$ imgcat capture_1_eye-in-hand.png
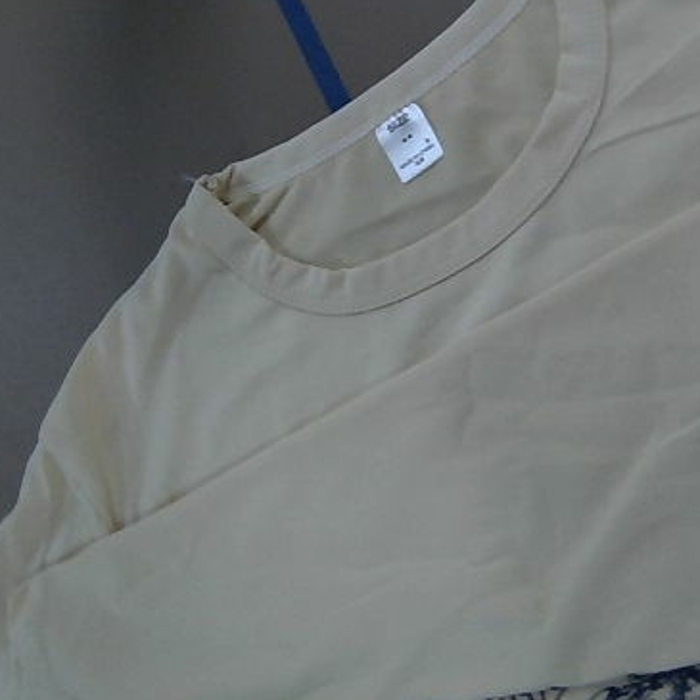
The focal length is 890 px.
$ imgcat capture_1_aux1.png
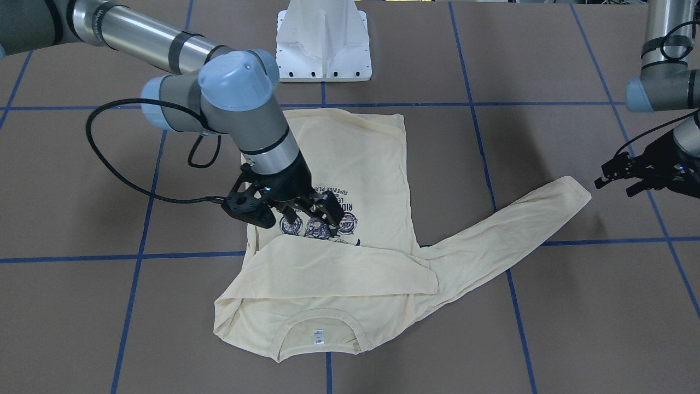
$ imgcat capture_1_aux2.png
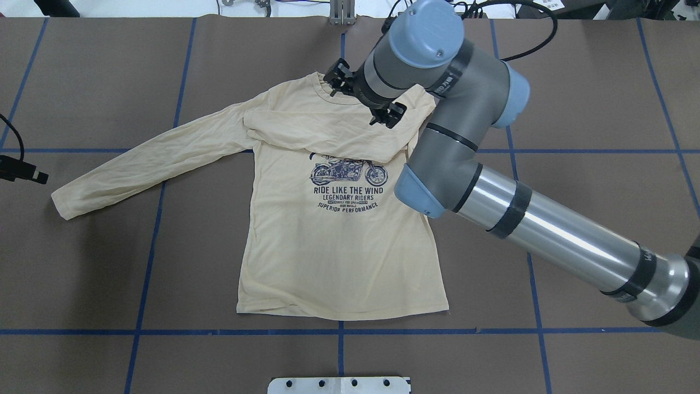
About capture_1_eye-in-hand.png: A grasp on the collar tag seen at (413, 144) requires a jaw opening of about 21 mm.
